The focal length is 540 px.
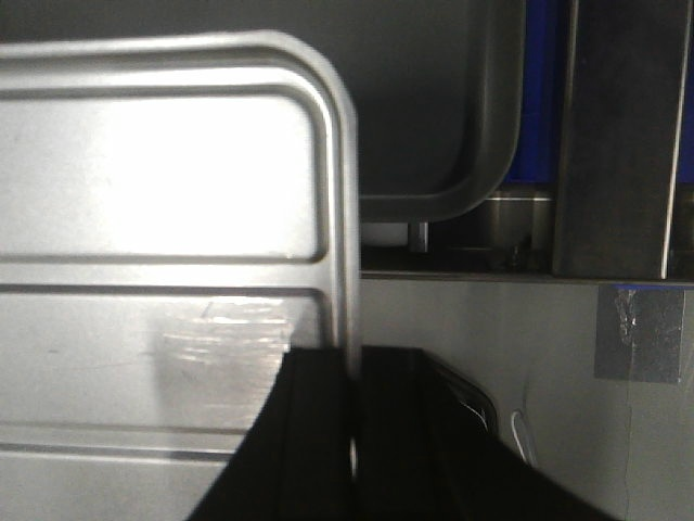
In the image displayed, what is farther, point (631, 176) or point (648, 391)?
point (648, 391)

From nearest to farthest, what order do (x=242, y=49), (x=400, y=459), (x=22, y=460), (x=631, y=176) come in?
(x=400, y=459)
(x=242, y=49)
(x=22, y=460)
(x=631, y=176)

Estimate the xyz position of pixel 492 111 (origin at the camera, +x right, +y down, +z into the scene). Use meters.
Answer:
(0.064, -0.057, 0.233)

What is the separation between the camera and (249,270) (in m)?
0.128

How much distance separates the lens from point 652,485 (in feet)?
3.205

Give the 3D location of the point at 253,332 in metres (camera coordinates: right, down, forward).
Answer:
(-0.023, 0.022, 0.130)

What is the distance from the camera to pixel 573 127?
0.229 meters

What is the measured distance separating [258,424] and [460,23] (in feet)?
0.663

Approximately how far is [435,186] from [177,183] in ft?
0.469

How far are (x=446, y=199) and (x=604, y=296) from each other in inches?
32.77

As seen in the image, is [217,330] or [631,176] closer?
[217,330]

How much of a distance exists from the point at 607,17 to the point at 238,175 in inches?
6.96

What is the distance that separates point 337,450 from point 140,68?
0.092 m

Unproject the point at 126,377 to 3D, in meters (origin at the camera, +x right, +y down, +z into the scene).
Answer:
(-0.056, 0.035, 0.138)

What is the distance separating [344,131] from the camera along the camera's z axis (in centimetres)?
11.7

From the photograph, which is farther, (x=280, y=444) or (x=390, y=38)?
(x=390, y=38)

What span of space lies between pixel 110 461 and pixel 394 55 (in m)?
0.190

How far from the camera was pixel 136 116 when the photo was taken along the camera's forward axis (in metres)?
0.124

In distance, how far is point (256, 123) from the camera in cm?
12.1

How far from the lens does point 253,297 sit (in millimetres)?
129

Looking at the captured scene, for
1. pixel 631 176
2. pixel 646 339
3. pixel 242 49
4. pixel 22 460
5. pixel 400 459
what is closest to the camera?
pixel 400 459

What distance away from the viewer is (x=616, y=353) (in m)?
0.951

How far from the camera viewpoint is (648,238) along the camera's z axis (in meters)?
0.229
